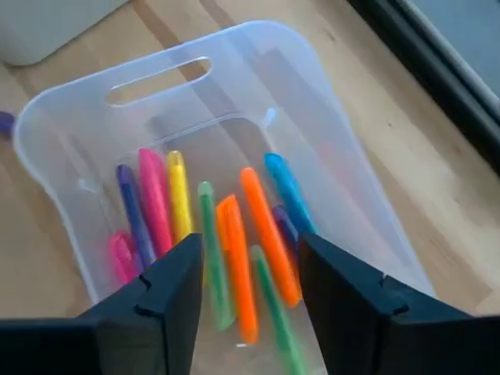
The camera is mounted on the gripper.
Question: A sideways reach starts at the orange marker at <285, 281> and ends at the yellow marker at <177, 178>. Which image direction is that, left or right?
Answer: left

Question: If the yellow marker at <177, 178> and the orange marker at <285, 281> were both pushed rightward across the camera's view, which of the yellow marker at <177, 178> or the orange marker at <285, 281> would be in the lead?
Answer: the orange marker

